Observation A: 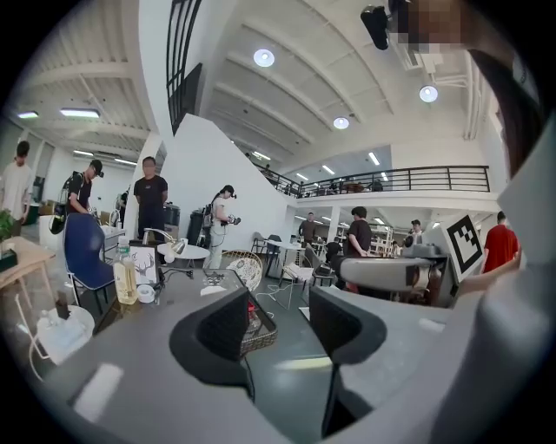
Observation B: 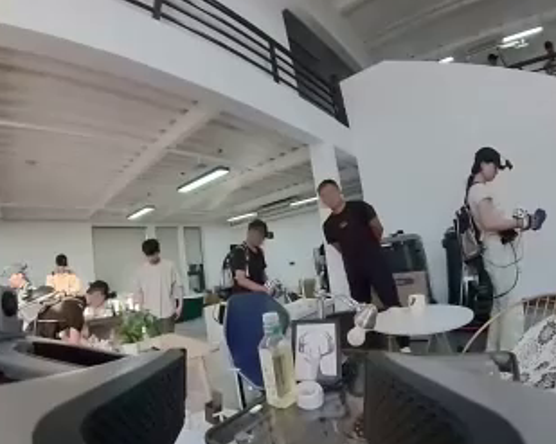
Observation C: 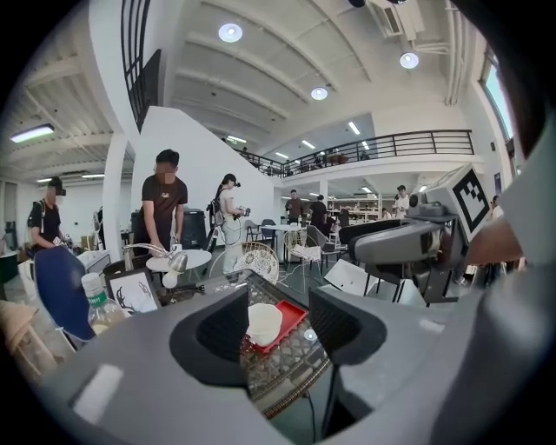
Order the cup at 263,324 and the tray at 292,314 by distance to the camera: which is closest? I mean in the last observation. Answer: cup
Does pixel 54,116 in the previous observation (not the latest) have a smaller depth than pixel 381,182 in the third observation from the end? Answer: Yes
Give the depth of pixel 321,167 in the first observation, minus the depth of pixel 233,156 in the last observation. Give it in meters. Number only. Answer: 2.73
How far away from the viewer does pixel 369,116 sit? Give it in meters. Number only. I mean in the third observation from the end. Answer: 3.51
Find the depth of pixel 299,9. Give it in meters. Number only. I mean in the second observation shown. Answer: 3.67
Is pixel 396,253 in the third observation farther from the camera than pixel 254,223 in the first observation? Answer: No
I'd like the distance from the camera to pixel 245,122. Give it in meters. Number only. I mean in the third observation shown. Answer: 4.90
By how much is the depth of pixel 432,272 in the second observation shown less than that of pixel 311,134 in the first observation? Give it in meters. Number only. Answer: 2.21
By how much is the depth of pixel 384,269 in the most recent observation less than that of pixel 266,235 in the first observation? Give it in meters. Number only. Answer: 3.94
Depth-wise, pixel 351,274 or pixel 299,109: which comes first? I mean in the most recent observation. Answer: pixel 351,274
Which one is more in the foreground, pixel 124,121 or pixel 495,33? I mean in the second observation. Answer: pixel 124,121
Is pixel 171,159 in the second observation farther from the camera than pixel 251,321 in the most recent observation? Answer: Yes
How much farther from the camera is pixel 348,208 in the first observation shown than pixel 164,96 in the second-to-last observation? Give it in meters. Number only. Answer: 2.19
